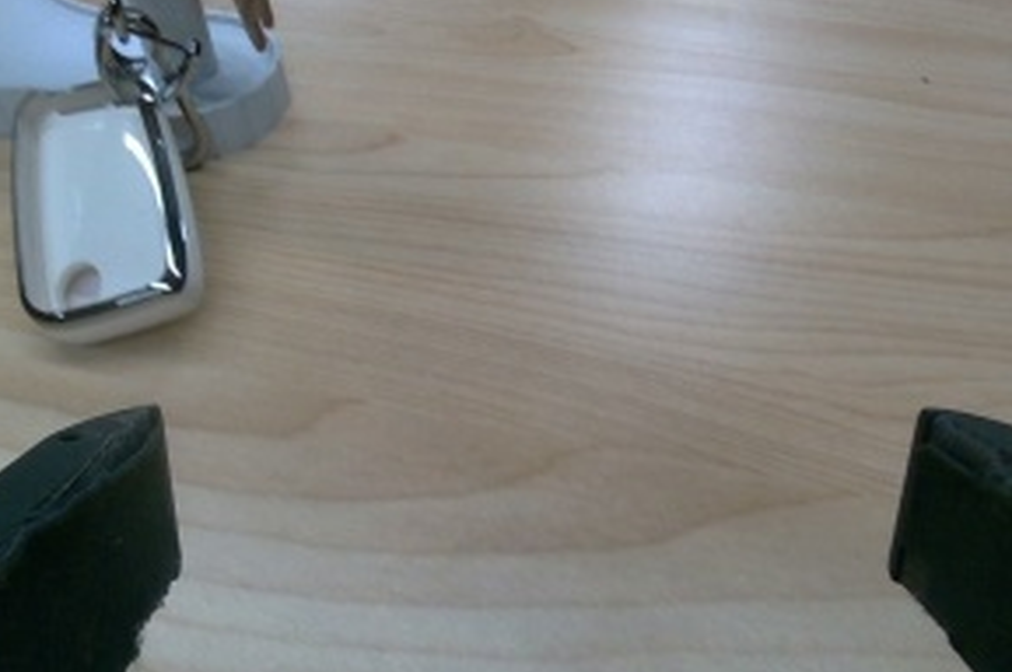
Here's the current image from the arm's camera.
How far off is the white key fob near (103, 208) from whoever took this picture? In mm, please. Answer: 178 mm
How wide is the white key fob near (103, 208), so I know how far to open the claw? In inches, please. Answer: 1.7 in
